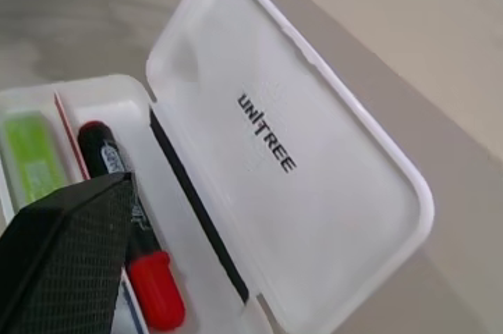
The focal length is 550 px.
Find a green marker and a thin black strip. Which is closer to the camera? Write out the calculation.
Green marker: at (34, 169), depth ≈ 27.2 cm
Thin black strip: at (165, 142), depth ≈ 31.1 cm
Comparison: 27.2 < 31.1
Closer to the camera: green marker
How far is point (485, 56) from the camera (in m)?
0.467
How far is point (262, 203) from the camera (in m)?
0.259
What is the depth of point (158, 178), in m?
0.304
